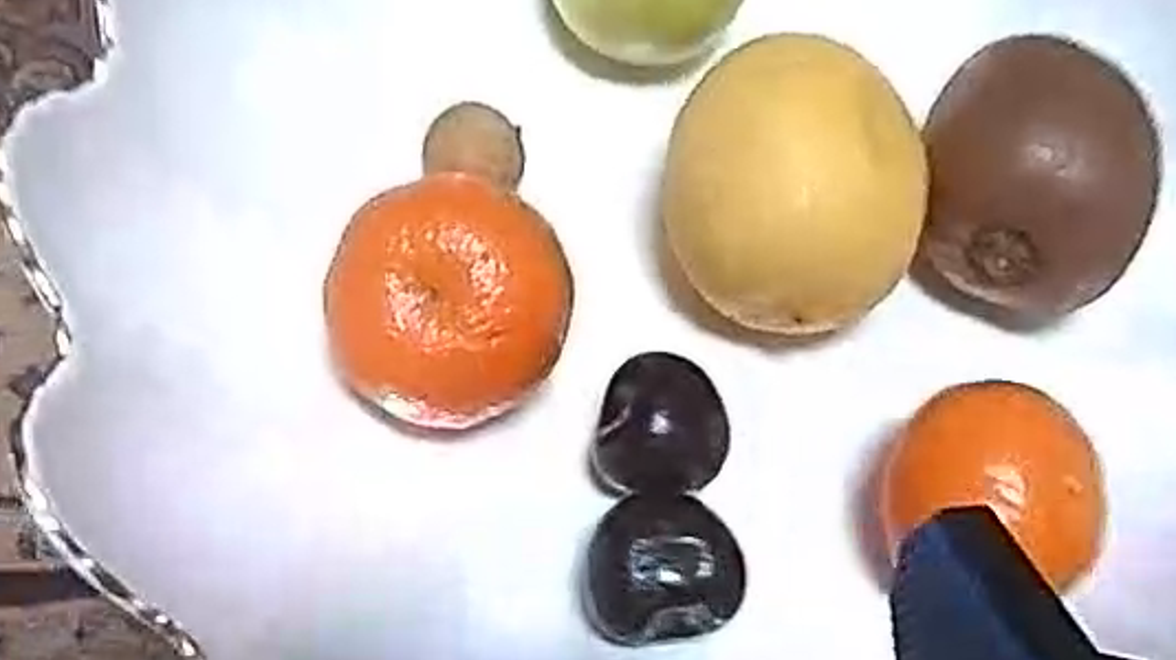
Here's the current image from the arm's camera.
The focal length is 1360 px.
**Question:** Width of the lemon at 793,161 please. (in centimeters)
**Answer:** 5.2 centimetres.

**Question:** What is the direct line distance between the kiwi at 1038,141 and the lemon at 793,161 (centimeters)?
**Answer:** 5.4 centimetres.

